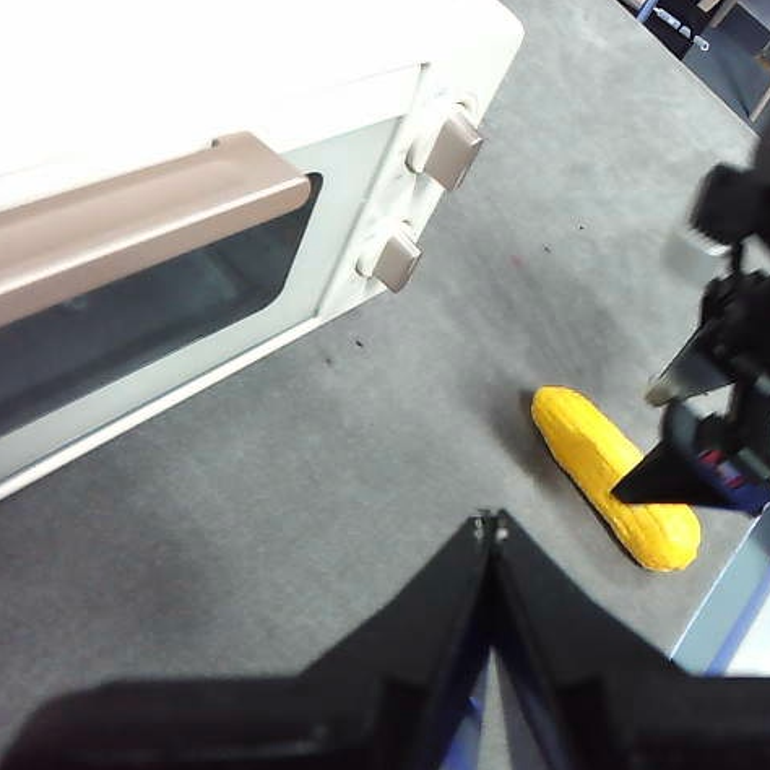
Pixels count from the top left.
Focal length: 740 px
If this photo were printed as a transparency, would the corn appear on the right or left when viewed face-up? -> right
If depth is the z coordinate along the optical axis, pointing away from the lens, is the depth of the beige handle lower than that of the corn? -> yes
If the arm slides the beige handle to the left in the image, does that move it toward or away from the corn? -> away from
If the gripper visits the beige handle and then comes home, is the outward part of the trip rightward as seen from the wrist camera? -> no
